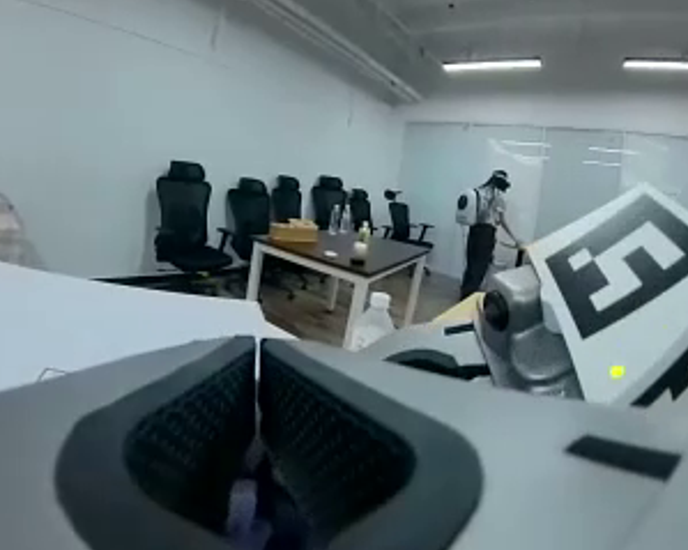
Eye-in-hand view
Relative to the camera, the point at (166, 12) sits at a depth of 2.01 m.
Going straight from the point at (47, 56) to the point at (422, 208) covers 5.10 m.
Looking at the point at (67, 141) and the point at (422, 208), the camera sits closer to the point at (67, 141).
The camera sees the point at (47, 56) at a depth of 1.44 m.
